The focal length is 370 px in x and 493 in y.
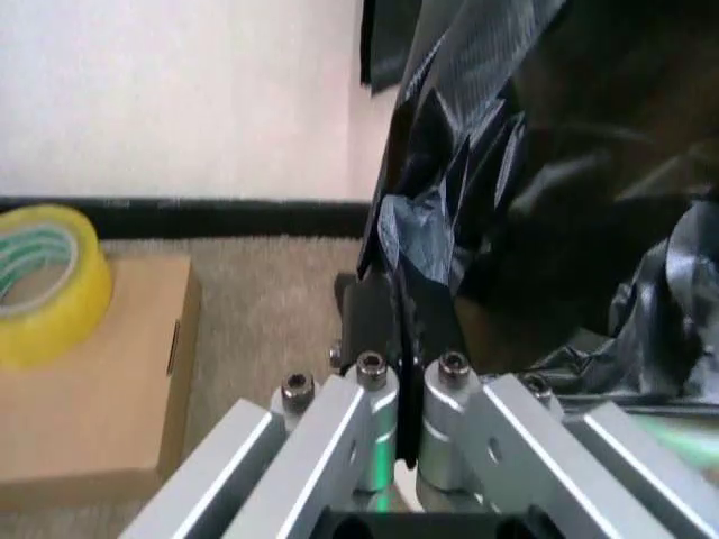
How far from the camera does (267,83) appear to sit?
400 millimetres

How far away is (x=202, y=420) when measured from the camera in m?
0.386

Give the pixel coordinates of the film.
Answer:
[540,203]

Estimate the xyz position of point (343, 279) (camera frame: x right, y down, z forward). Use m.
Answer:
(-0.025, 0.005, 0.508)

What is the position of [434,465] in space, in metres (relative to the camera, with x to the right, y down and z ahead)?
(0.019, 0.037, 0.095)

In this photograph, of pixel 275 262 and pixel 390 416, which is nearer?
pixel 390 416

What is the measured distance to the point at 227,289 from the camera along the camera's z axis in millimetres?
471

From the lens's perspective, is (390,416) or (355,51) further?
(355,51)

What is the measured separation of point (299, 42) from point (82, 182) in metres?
0.297

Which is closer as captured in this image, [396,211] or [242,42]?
[396,211]

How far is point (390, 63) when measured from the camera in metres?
0.343

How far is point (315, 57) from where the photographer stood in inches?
15.44

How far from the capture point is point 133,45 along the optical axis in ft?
1.168

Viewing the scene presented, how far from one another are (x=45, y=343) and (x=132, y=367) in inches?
2.84

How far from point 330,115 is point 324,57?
0.177 ft

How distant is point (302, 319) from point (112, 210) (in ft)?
0.867

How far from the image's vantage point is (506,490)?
75mm

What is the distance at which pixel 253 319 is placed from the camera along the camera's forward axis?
1.496 ft
